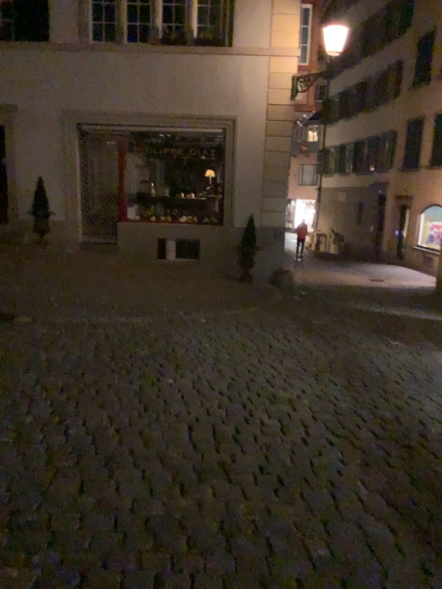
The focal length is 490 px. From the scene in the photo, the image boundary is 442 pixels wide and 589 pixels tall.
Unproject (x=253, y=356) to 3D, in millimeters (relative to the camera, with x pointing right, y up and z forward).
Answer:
(330, -684, 4867)

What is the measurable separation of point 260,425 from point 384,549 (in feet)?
4.20

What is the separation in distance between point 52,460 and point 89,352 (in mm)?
1982

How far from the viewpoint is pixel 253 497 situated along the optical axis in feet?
7.99

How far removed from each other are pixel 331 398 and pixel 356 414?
315 mm

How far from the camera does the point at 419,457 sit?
9.98 feet

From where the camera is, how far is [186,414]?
11.1 ft

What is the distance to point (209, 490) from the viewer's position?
246 centimetres

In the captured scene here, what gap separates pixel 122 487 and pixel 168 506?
266mm

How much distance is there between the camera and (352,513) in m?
2.39

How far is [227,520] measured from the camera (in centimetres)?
222

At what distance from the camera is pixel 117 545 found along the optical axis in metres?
1.98

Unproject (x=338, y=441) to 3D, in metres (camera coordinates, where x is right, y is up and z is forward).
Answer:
(0.77, -0.99, 3.16)

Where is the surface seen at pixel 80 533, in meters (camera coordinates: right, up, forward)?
(-0.58, -1.02, 2.03)

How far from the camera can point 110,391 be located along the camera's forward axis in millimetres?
3635

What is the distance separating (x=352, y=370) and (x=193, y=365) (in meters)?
1.53

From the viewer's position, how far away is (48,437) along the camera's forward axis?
2832 millimetres
